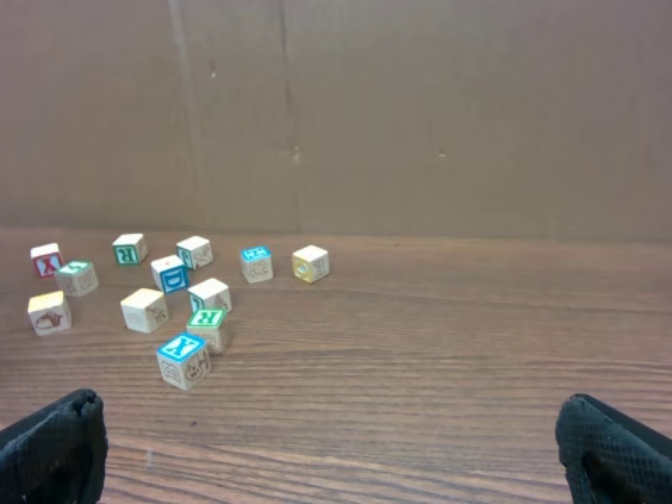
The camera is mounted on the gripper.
What's the picture-face cube seen at <144, 308>'s width?

Looks like 41 millimeters.

i need the depth for the cream picture cube seen at <310, 258>

I'd estimate 514 millimeters.

What does the cream picture cube seen at <310, 258> measure across?

Looks like 40 millimeters.

How much distance lies between the cream picture cube seen at <310, 258> and the picture-face cube seen at <144, 308>, point to point?

Roughly 179 millimeters in a straight line.

